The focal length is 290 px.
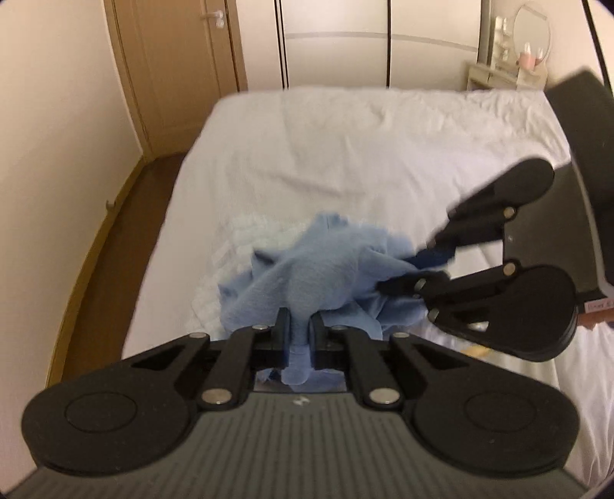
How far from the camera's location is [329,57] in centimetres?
175.0

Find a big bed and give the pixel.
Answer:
(384, 146)

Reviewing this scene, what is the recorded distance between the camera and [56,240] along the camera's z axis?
38.24 inches

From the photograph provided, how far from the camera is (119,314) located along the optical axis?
108.8 cm

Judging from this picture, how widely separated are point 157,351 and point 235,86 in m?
2.187

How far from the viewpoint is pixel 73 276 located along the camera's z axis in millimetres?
1088

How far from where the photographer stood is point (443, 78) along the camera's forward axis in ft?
5.649

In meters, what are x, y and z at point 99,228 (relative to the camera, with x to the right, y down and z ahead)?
(-1.150, -0.119, 1.342)

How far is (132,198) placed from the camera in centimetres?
171.0

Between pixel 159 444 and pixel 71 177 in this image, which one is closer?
pixel 159 444

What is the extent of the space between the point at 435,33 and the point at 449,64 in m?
0.266

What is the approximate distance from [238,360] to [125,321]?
1271 millimetres

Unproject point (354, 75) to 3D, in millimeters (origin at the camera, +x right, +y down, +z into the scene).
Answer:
(393, -1297, 1835)

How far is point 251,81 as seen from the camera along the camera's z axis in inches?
72.52

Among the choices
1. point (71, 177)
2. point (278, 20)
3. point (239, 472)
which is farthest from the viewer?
point (278, 20)

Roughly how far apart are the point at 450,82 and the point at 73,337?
9.534 feet

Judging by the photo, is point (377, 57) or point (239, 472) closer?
point (239, 472)

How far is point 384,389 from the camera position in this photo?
62 mm
